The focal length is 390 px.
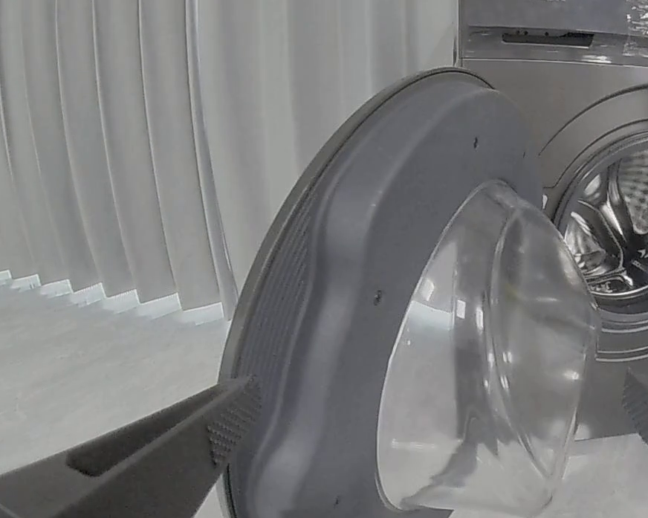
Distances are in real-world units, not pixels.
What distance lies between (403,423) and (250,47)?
0.96m

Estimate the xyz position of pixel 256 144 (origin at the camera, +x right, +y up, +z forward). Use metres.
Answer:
(-0.186, 0.295, 1.016)

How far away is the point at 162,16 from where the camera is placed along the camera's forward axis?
0.91m

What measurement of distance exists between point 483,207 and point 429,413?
0.14 metres

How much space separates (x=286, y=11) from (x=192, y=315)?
96.7cm

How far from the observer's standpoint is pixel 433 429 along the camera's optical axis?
219 millimetres

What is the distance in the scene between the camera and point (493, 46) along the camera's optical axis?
1.302 ft

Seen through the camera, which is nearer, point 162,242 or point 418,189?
point 418,189

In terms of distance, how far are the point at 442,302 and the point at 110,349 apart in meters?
1.24

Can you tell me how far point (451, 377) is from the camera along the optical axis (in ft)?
0.70

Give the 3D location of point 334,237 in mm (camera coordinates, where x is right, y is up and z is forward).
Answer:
(5, 10, 180)

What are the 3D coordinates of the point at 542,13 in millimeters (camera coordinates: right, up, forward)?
(250, 294, 352)

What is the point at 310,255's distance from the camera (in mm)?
186

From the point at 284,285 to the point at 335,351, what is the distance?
0.131ft

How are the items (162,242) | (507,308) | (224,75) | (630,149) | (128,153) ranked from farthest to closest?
(162,242) > (128,153) > (224,75) > (630,149) > (507,308)

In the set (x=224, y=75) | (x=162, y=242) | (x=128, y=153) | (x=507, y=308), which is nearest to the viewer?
(x=507, y=308)

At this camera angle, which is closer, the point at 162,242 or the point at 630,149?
the point at 630,149

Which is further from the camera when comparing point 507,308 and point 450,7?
point 450,7

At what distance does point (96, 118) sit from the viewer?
1140mm

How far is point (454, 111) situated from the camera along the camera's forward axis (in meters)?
0.21

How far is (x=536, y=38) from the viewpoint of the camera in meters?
0.38

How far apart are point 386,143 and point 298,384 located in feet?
0.41

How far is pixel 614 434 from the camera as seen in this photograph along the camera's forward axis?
0.62 m
